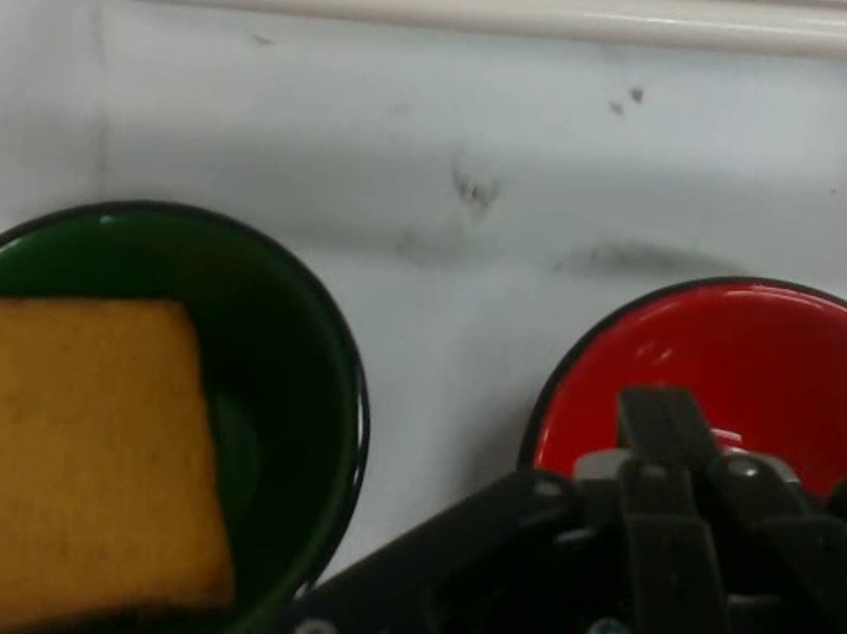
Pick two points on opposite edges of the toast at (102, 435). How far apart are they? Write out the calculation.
Physical size: about 10.2 cm
Edge pixels: (102, 301), (102, 615)
Size in the image = 615 - 301 = 314 px
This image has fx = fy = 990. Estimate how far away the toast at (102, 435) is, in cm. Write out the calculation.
Depth = focal length * physical size / size in the image = 990 * 10.2 / 314 = 32.2 cm
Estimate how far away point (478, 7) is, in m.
0.303
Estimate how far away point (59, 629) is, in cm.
30.2
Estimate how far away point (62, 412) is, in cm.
31.5
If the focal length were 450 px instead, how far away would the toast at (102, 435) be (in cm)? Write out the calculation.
Depth = focal length * physical size / size in the image = 450 * 10.2 / 314 = 14.6 cm
